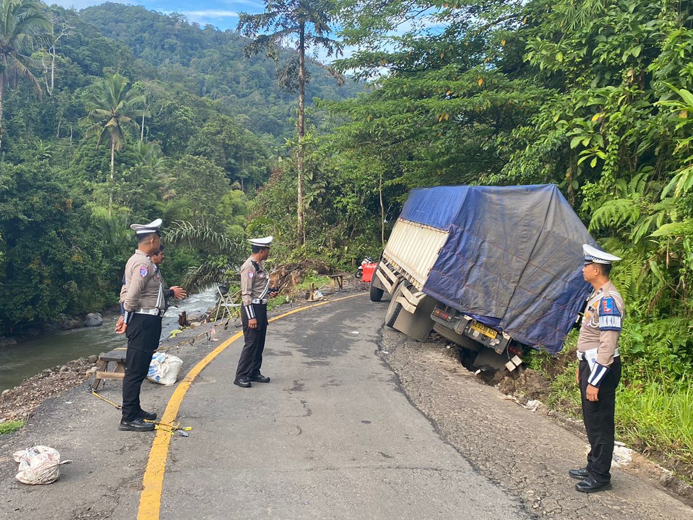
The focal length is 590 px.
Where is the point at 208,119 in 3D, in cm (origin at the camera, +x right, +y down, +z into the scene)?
(-1448, -1484, 6214)

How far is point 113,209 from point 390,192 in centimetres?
1984

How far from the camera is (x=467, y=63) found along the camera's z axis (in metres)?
15.1

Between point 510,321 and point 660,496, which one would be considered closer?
point 660,496

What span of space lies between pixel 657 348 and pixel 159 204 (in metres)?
38.2

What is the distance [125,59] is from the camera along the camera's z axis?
7364cm

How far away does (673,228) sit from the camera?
656cm

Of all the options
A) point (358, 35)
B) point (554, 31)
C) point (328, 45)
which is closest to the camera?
point (554, 31)

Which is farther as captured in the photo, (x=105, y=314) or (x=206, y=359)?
(x=105, y=314)

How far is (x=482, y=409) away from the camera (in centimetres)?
660

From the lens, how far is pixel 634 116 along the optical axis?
28.6 feet

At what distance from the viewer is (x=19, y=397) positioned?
9.54m

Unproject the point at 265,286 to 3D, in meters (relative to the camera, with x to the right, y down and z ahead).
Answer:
(-0.97, 0.31, 7.22)

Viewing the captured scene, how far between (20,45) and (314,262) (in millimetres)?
36322

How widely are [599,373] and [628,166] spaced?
6.12 m

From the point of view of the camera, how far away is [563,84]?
1228 cm

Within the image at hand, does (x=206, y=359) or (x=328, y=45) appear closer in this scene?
(x=206, y=359)

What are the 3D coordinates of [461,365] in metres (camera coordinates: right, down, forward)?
(1.79, 1.63, 9.23)

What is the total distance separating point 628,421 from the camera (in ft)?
18.5

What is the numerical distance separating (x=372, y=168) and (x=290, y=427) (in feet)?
44.7

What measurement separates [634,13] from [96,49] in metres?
73.2

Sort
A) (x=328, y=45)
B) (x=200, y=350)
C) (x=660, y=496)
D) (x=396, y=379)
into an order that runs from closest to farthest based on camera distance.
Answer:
(x=660, y=496)
(x=396, y=379)
(x=200, y=350)
(x=328, y=45)

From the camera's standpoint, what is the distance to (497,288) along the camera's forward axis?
8165mm
